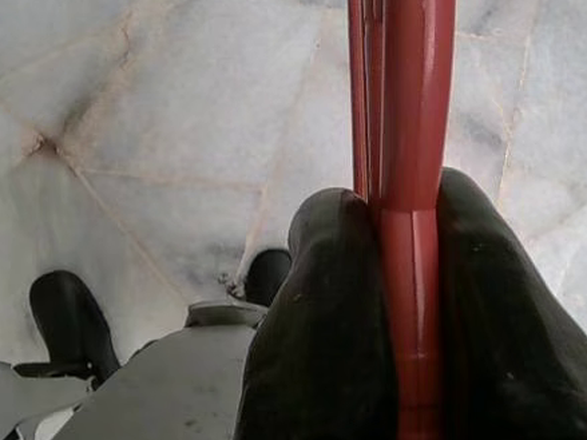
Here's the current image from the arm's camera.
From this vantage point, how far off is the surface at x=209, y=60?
628 millimetres
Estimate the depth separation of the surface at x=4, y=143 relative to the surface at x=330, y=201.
551 millimetres
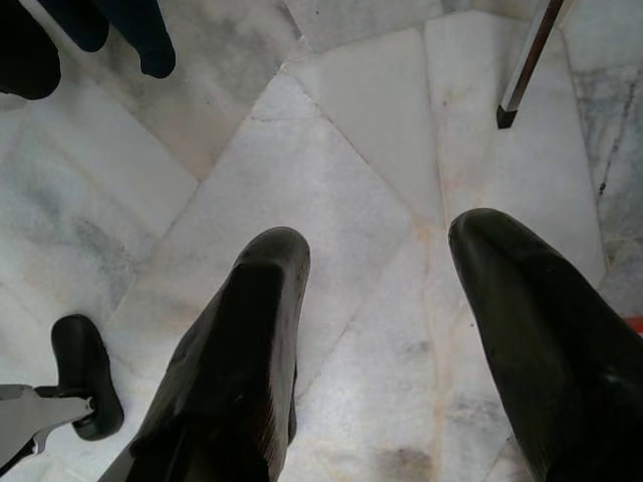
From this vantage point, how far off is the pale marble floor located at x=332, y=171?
634 millimetres
